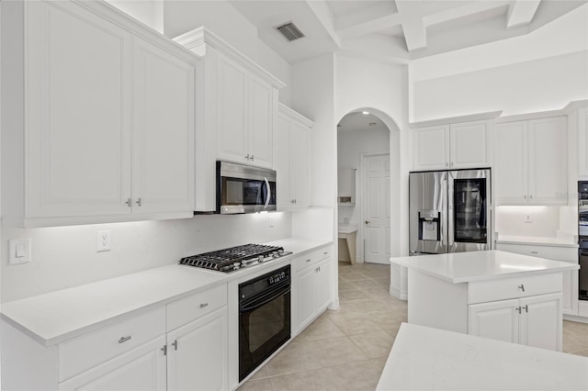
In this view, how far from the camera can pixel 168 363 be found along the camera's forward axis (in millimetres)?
1668

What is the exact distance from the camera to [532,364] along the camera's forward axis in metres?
0.95

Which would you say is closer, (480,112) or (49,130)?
(49,130)

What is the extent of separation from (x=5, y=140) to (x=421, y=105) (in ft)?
15.4

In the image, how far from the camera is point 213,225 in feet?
9.16

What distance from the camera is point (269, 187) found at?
2.85m

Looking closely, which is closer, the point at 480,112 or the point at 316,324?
the point at 316,324

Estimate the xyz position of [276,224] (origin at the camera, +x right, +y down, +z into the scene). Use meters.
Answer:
(-0.23, 0.37, 3.83)

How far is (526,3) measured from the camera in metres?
3.16

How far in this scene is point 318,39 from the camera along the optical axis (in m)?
3.63

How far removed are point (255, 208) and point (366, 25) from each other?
2572 mm

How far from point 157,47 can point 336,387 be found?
8.97 feet

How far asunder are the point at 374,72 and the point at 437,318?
336 centimetres

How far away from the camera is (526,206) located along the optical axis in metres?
4.13

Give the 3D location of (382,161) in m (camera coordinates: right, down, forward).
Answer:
(1.94, -0.73, 6.56)

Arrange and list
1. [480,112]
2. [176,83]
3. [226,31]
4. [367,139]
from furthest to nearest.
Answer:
[367,139] → [480,112] → [226,31] → [176,83]

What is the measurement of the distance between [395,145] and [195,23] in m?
3.10

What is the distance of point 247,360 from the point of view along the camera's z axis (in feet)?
7.57

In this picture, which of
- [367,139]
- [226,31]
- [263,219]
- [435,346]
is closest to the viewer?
[435,346]

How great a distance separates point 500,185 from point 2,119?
4.90m

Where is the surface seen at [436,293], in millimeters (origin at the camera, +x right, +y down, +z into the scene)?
(1066, 730, 2242)

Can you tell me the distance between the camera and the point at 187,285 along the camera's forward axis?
72.8 inches

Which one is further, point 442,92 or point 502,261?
point 442,92
